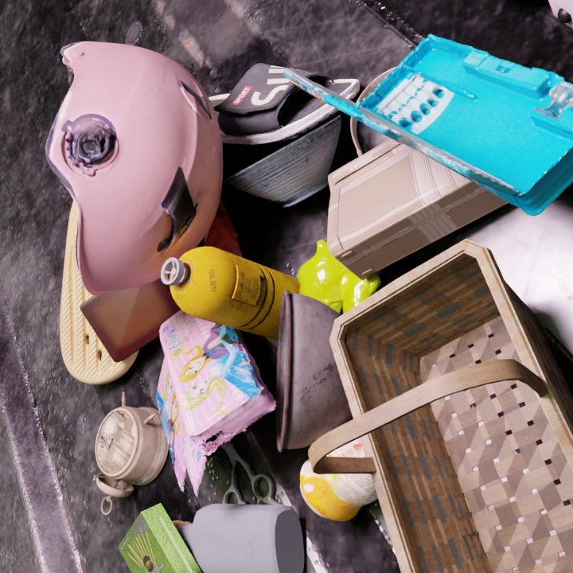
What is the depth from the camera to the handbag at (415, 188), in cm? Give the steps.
Opposite edges: (350, 118), (505, 204)
Actual size across the view ≈ 16.4 cm
Apparent size = √((505 - 350)² + (204 - 118)²) = 177 px
Focal length ≈ 730 px
Distance from the camera = focal length · actual size / apparent size = 730 · 16.4 / 177 = 67.6 cm
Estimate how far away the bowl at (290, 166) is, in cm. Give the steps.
Opposite edges: (224, 180), (337, 144)
Actual size across the view ≈ 12.3 cm
Apparent size = √((337 - 224)² + (180 - 144)²) = 119 px
Distance from the camera = focal length · actual size / apparent size = 730 · 12.3 / 119 = 75.5 cm
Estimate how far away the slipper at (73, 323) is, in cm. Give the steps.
Opposite edges: (70, 209), (133, 363)
Actual size across the view ≈ 21.6 cm
Apparent size = √((133 - 70)² + (363 - 209)²) = 166 px
Distance from the camera = focal length · actual size / apparent size = 730 · 21.6 / 166 = 95.0 cm
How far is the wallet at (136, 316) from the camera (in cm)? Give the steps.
Opposite edges: (96, 334), (169, 288)
Actual size across the view ≈ 10.5 cm
Apparent size = √((169 - 96)² + (334 - 288)²) = 86 px
Distance from the camera = focal length · actual size / apparent size = 730 · 10.5 / 86 = 89.1 cm
